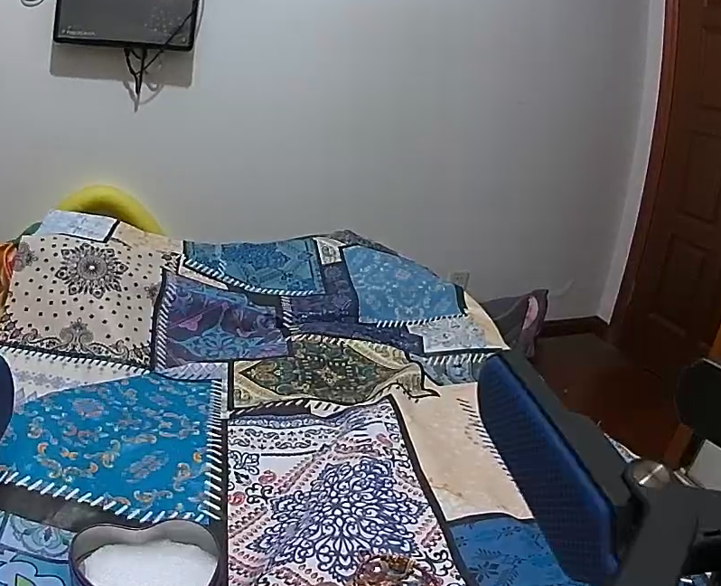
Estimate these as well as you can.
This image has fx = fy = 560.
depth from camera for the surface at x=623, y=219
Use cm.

228.3

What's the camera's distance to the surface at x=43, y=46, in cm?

125.6

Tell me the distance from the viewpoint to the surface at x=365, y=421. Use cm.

51.1

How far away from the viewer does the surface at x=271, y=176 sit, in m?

1.657

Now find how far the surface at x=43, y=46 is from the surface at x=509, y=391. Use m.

1.619

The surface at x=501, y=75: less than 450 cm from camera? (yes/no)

Yes

